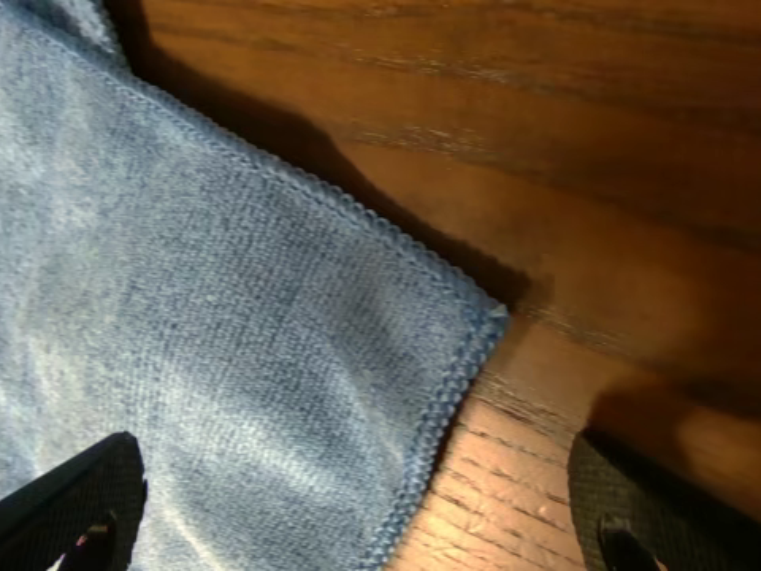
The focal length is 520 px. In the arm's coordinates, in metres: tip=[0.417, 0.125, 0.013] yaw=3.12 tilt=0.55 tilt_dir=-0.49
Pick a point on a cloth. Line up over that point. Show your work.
Cloth: at (198, 308)
Going straight down, the gripper lands at: (383, 436)
Gap right in the image ≈ -0.048 m
Gap up in the image ≈ 0.023 m
Image right, in the arm's axes = (cos(yaw), sin(yaw)) = (cos(3.12), sin(3.12)) = (-1.000, 0.022)
Image up, in the arm's axes = (-sin(yaw), cos(yaw)) = (-0.022, -1.000)
Move = gap right * image right + gap up * image up = -0.048 * (-1.000, 0.022) + 0.023 * (-0.022, -1.000) = (0.047, -0.024) m
New position = tip + move = (0.417, 0.125) + (0.047, -0.024) = (0.464, 0.101) m
Distance to move = sqrt(0.047^2 + (-0.024)^2) = 0.053 m
Lined up already (within 0.02 m)? 0.053 >= 0.02, so no
